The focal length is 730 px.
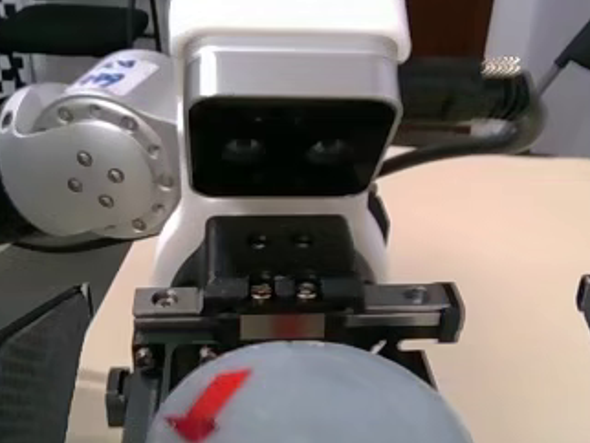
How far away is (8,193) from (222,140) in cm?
13.9

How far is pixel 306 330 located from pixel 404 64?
6.3 centimetres

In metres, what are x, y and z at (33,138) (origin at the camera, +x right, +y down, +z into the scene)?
(-0.089, -0.028, 0.243)

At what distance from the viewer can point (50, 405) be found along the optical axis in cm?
8.8

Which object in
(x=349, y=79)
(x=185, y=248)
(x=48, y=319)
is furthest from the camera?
(x=185, y=248)

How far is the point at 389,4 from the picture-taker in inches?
5.61

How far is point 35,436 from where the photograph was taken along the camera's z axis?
0.269ft

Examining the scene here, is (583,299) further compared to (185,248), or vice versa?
(185,248)

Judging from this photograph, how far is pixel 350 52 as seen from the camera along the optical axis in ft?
0.459

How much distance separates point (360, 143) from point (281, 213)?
35mm

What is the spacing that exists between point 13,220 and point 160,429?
189 mm

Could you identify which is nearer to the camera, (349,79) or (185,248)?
(349,79)

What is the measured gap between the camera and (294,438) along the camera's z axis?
100mm

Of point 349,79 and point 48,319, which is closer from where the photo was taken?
point 48,319

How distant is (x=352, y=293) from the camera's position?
0.156 meters

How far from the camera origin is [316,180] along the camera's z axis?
164 mm

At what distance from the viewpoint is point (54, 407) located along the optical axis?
8.9 cm

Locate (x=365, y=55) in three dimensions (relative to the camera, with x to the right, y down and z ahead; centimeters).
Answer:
(1.3, -3.2, 14.0)

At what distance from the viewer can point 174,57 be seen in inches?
5.63

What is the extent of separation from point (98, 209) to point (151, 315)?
0.111m

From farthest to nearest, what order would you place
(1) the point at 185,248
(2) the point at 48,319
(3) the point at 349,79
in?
(1) the point at 185,248 → (3) the point at 349,79 → (2) the point at 48,319

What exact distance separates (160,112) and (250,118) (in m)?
0.112

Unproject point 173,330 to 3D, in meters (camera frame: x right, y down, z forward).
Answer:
(-0.027, 0.023, 0.156)
